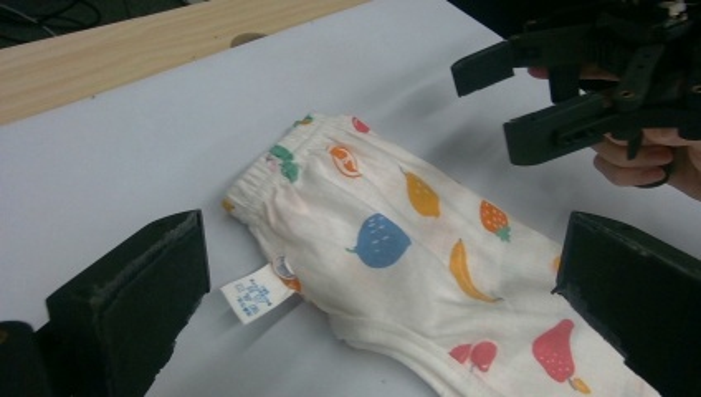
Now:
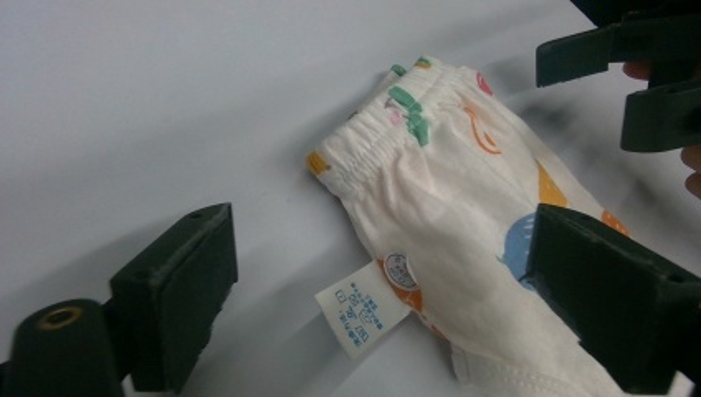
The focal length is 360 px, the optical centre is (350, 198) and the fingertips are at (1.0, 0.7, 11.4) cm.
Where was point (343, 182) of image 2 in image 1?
[245, 215]
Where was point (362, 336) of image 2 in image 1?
[254, 310]
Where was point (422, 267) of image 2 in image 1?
[295, 262]
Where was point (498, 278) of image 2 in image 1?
[345, 262]
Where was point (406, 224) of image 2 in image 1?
[283, 236]
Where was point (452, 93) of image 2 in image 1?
[323, 139]
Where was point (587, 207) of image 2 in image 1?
[462, 200]
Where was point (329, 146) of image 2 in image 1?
[231, 193]
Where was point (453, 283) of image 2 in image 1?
[316, 270]
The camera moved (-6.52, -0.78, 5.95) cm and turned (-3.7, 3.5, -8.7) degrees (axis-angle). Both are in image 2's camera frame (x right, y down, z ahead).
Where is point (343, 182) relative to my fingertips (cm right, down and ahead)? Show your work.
Same point in image 1: (245, 215)
Lens distortion: small
With the camera's turn undone = (245, 215) rotated by (3.7, -3.5, 8.7) degrees = (221, 174)
Disparity in x = 221 - 343 = -122 px
Pixels from centre = 221 - 350 = -129 px
Depth = (focal length · move right - pixels from centre · move ahead) / disparity = (360 · (-6.52) - (-129) · 5.95) / (-122) = (-2347.2 - (-767.55)) / (-122) = -1579.65 / (-122) = 12.9 cm
Right of the camera = (x - centre x) · depth / focal length = (343 - 350) · 12.9 / 360 = -0.3 cm
Down from the camera = (y - centre y) · depth / focal length = (182 - 198) · 12.9 / 360 = -0.6 cm
From the fingertips = (right, down, depth) - fingertips = (-0.3, -0.6, 12.9) - (1.0, 0.7, 11.4) = (-1.3, -1.3, 1.5) cm
Between the fingers? no
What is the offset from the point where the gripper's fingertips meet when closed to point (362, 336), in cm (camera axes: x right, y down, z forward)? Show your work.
Same point in image 1: (254, 310)
Lens distortion: small
With the camera's turn undone = (254, 310) rotated by (3.7, -3.5, 8.7) degrees = (218, 270)
Disparity in x = 218 - 362 = -144 px
Pixels from centre = 218 - 350 = -132 px
Depth = (focal length · move right - pixels from centre · move ahead) / disparity = (360 · (-6.52) - (-132) · 5.95) / (-144) = (-2347.2 - (-785.4)) / (-144) = -1561.8 / (-144) = 10.8 cm
Right of the camera = (x - centre x) · depth / focal length = (362 - 350) · 10.8 / 360 = 0.4 cm
Down from the camera = (y - centre y) · depth / focal length = (336 - 198) · 10.8 / 360 = 4.1 cm
From the fingertips = (right, down, depth) - fingertips = (0.4, 4.1, 10.8) - (1.0, 0.7, 11.4) = (-0.6, 3.4, -0.6) cm
Between the fingers? no
